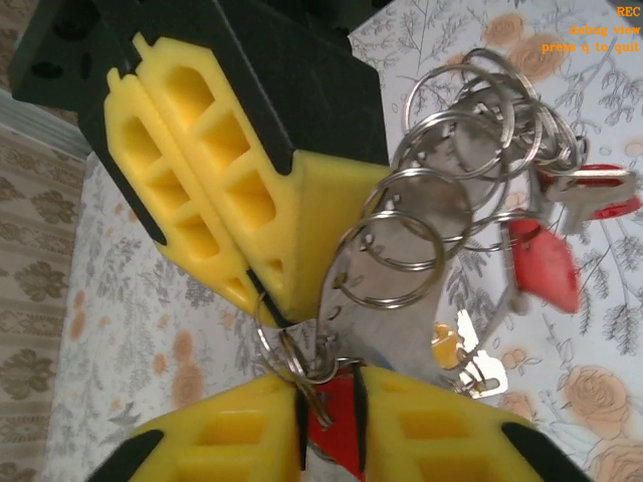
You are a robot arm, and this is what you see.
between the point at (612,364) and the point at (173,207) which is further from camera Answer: point at (612,364)
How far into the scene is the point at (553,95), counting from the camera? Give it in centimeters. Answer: 25.8
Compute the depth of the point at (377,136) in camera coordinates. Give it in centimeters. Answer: 9.3
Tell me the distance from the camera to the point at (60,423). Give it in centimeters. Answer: 48.1
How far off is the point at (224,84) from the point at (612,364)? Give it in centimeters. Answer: 22.8
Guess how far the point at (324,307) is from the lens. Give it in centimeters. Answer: 8.8
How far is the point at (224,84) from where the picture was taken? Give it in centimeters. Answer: 6.9
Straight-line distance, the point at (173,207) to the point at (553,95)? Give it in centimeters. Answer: 26.6
